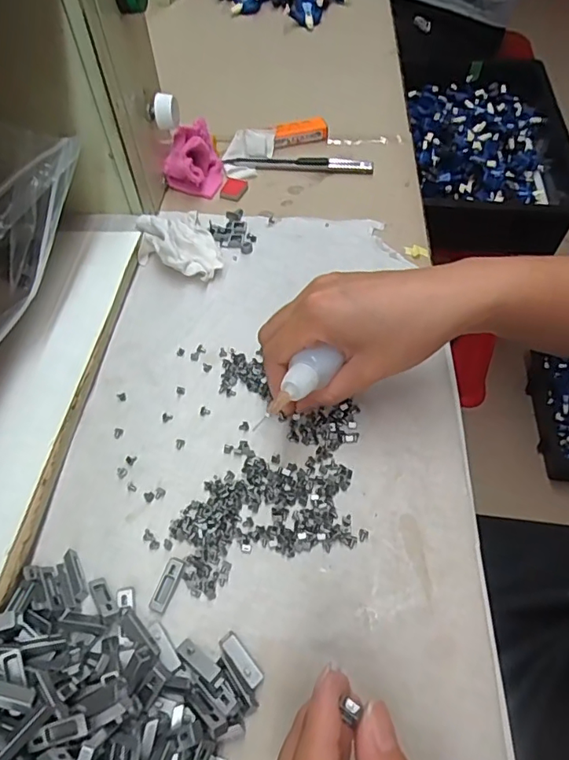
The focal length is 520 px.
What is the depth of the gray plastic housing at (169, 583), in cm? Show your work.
Endpoints: (179, 559), (155, 613)
Actual span ~ 2.9 cm
Span in the image = sqrt((179 - 155)**2 + (613 - 559)**2) = 59 px
Depth = focal length * actual span / span in the image = 520 * 2.9 / 59 = 25.6 cm
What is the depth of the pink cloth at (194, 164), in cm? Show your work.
Endpoints: (198, 118), (197, 197)
Actual span ~ 6.8 cm
Span in the image = sqrt((198 - 197)**2 + (197 - 118)**2) = 79 px
Depth = focal length * actual span / span in the image = 520 * 6.8 / 79 = 44.8 cm
